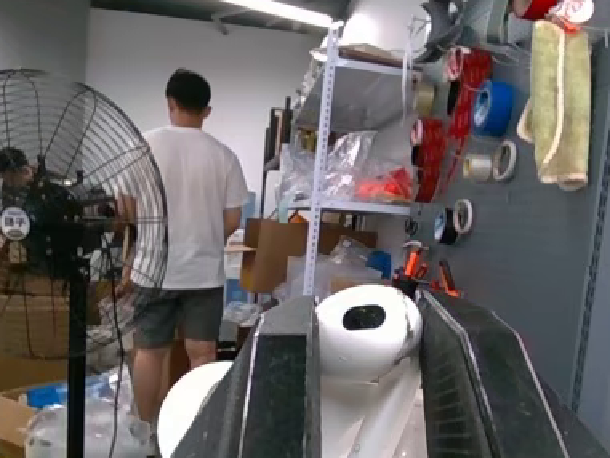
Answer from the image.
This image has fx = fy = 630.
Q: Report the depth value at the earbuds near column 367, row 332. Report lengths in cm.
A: Depth: 9.3 centimeters.
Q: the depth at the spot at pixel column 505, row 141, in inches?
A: About 47.1 inches from the camera.
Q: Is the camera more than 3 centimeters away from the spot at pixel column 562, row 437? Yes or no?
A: yes
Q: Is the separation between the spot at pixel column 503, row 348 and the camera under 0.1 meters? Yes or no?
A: yes
